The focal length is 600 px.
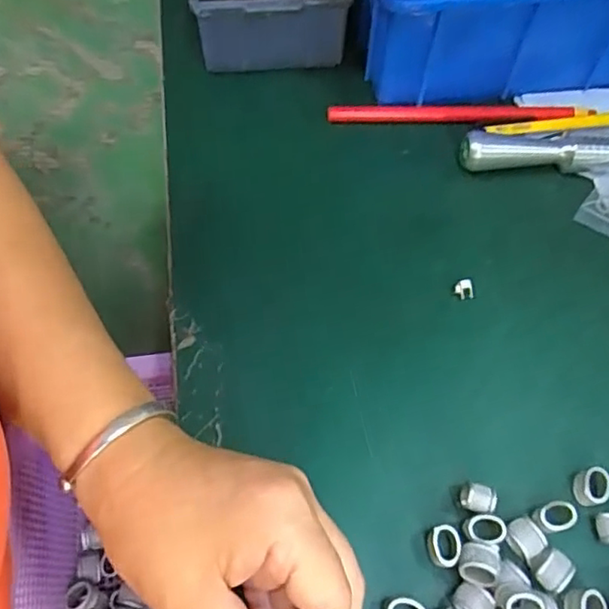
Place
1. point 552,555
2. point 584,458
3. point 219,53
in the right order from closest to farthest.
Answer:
point 552,555 < point 584,458 < point 219,53

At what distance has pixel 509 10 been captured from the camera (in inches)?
12.53

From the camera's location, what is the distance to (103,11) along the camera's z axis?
1602 millimetres

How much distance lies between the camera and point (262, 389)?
29.8cm

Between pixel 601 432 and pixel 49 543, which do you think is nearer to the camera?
pixel 601 432

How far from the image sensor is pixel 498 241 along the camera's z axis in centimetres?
33.5

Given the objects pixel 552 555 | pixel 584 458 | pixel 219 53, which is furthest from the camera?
pixel 219 53

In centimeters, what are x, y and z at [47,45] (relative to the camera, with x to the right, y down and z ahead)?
(-66.4, -66.9, 157.1)

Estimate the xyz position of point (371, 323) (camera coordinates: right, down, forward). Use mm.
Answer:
(35, 10, 314)

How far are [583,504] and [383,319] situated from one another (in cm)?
12.9

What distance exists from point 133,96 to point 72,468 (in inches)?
50.97

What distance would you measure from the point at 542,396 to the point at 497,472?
4.6 centimetres

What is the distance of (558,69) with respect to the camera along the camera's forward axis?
370mm

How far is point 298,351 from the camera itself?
1.009ft

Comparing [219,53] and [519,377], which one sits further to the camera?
[219,53]

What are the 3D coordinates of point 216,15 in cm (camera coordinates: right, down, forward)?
(-5.1, -16.7, 35.2)

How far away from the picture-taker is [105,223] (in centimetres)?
127.5

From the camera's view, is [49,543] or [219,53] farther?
[219,53]

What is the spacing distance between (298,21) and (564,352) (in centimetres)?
24.3

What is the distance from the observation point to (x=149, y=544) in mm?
206

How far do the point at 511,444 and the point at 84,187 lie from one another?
4.058 ft

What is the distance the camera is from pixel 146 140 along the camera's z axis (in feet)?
4.29

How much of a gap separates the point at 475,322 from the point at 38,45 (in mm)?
1628
